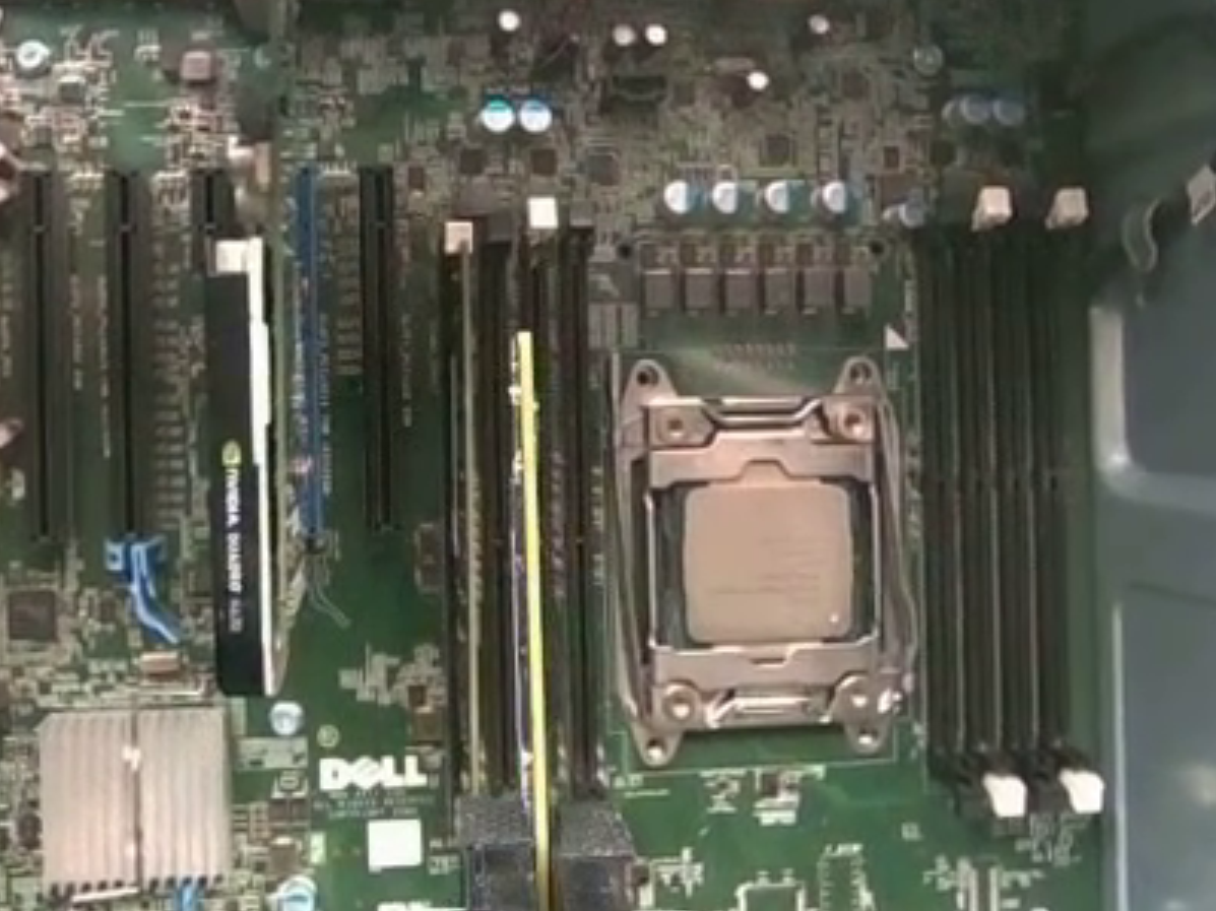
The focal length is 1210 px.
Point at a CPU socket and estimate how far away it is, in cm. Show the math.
Location: (760, 601)
Opposite edges: (763, 400), (763, 726)
Size in pixels = 726 - 400 = 326 px
Physical size ~ 8.3 cm
Distance from the camera = focal length * physical size / size in pixels = 1210 * 8.3 / 326 = 30.8 cm
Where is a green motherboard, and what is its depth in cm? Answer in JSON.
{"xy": [754, 147], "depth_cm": 31.1}
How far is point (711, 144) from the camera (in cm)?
31.1
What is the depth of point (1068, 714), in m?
0.313
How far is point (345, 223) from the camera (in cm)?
30.3
